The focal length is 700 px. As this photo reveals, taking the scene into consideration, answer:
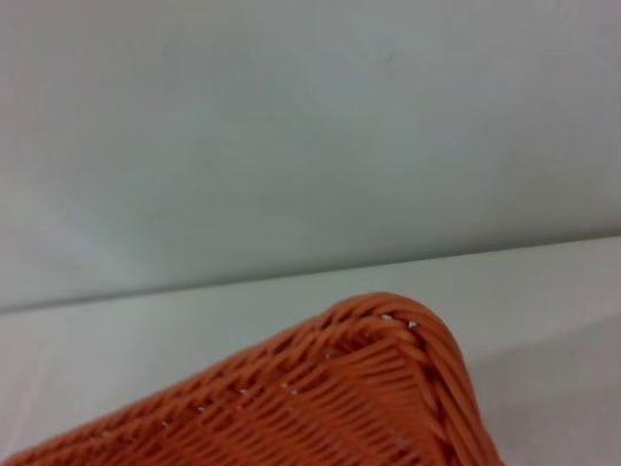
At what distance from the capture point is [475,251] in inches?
17.55

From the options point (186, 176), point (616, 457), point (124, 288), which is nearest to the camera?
point (616, 457)

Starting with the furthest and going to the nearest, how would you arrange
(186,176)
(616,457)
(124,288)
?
(124,288), (186,176), (616,457)

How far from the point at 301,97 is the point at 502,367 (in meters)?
0.176

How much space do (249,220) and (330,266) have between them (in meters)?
0.075

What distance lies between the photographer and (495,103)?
0.336 meters

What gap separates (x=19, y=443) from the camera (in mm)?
626

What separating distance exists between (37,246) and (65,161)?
150 mm

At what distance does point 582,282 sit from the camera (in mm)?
372

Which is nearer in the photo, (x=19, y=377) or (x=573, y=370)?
(x=573, y=370)

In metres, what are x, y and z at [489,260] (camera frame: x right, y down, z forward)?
(0.106, 0.016, 0.417)

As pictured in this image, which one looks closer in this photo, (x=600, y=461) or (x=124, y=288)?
(x=600, y=461)

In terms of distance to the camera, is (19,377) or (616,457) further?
(19,377)

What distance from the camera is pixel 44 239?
0.551 metres

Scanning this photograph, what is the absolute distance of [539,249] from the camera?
401mm

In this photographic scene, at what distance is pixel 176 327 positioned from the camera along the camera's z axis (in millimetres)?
575

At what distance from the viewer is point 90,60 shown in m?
0.353

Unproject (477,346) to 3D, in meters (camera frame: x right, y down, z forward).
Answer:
(0.092, 0.063, 0.389)

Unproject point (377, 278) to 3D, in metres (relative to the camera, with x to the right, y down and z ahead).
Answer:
(0.045, 0.030, 0.465)

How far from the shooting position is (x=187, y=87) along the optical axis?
0.358 metres

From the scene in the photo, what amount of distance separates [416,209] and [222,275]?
19.3 cm

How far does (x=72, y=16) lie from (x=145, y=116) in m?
0.070

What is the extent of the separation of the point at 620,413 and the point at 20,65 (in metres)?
0.340
